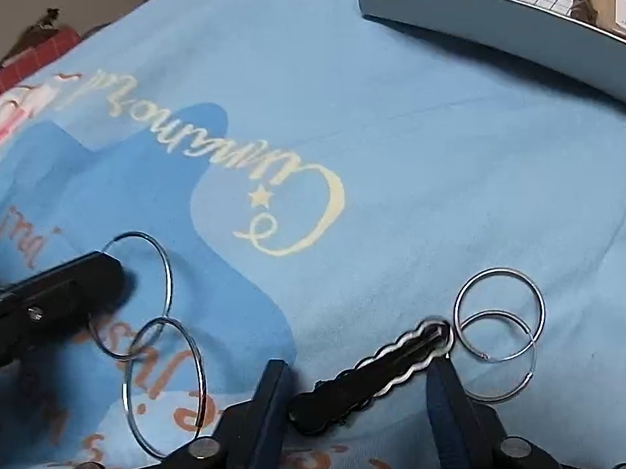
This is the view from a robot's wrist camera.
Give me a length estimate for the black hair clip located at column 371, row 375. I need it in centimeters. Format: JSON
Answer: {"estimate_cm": 5.2}
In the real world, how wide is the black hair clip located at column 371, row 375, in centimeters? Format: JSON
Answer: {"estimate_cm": 1.2}
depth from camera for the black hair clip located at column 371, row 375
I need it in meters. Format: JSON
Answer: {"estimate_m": 0.107}
